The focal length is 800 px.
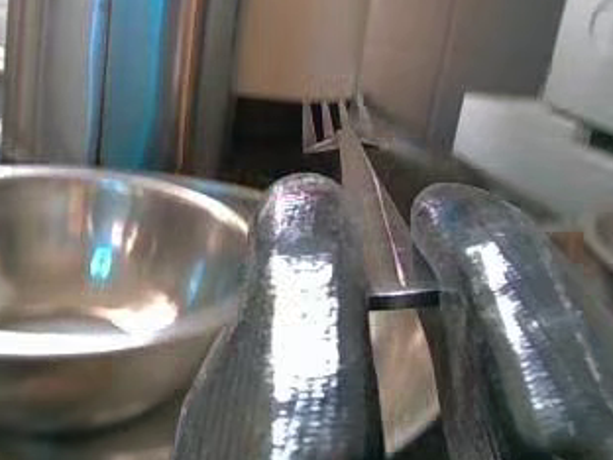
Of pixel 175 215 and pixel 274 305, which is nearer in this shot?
pixel 274 305

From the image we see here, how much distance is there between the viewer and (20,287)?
10.22 inches

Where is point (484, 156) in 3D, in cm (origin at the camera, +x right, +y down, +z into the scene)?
(13.5, -5.5, 59.9)

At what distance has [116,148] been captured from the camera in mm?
374

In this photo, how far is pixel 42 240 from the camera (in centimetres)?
27.0

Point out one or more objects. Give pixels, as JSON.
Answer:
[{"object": "fork", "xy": [354, 156]}]

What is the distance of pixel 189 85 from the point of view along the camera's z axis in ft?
1.217

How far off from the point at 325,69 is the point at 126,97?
6.82 inches

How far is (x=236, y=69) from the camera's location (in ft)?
1.282

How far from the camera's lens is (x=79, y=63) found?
14.14 inches

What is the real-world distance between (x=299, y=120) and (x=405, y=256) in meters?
0.427

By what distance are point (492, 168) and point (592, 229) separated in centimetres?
31.0

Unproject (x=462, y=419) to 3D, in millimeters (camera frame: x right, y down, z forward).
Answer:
(14, 17, 74)

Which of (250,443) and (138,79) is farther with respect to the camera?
(138,79)

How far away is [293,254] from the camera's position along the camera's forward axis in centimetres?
7.8

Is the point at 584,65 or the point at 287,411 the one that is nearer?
the point at 287,411

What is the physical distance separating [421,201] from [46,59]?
307mm

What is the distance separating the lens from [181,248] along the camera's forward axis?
26.7 cm
